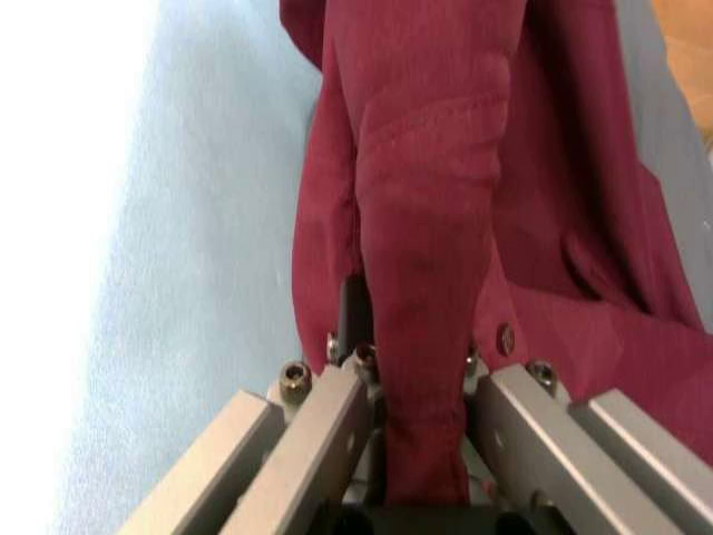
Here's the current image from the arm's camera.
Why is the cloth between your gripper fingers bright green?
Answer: It isn't green; it's dark red.
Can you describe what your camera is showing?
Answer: My gripper's metal fingers are around a fold of dark red fabric that hangs over a pale blue surface.
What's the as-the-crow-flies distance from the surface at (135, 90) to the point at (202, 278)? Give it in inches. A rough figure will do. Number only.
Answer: 7
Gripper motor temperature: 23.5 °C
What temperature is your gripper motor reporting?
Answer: My gripper motor is reporting 23.5 °C.
